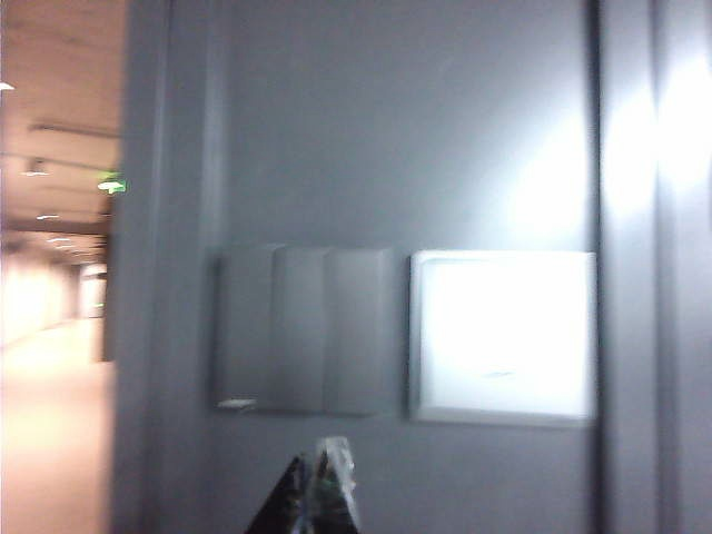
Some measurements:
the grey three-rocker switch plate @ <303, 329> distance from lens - 31.2 centimeters
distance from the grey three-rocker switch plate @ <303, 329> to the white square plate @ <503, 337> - 12.3 centimeters
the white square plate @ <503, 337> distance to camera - 31.0 centimeters
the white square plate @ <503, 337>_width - 11.1 centimeters
